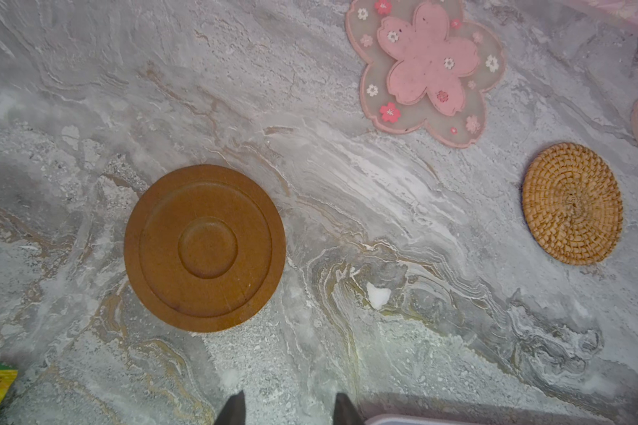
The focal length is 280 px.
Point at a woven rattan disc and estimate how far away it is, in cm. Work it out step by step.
Location: (571, 193)
Edges: (572, 143), (572, 264)
Apparent size = 264 - 143 = 121 px
Real size ≈ 10.7 cm
Distance from the camera = focal length * real size / apparent size = 280 * 10.7 / 121 = 24.8 cm
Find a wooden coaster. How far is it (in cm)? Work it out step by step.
Location: (204, 233)
Edges: (204, 165), (204, 331)
Apparent size = 331 - 165 = 166 px
Real size ≈ 10.9 cm
Distance from the camera = focal length * real size / apparent size = 280 * 10.9 / 166 = 18.4 cm
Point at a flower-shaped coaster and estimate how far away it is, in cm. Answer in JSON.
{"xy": [433, 56], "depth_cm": 25.4}
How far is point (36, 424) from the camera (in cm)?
17.9
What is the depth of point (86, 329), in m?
0.189
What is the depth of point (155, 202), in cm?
19.5
